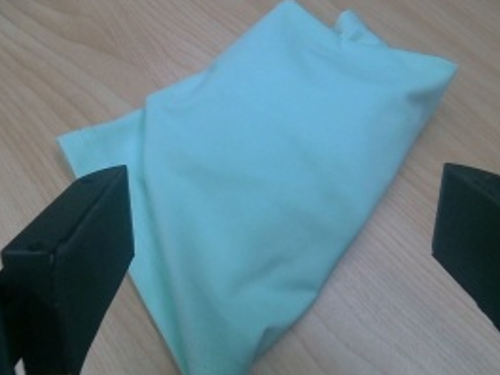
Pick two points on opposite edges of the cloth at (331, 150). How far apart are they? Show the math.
Actual span ≈ 19.0 cm
Edge pixels: (131, 272), (452, 77)
Span in pixels = √((452 − 131)² + (272 − 77)²) = 376 px
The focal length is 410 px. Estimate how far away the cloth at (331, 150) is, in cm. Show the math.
Distance = focal length × actual span / span in pixels = 410 × 19.0 / 376 = 20.7 cm
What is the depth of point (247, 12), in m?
0.286
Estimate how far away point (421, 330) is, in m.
0.182
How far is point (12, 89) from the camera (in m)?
0.229
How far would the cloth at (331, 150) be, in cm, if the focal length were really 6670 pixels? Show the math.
Distance = focal length × actual span / span in pixels = 6670 × 19.0 / 376 = 337.0 cm
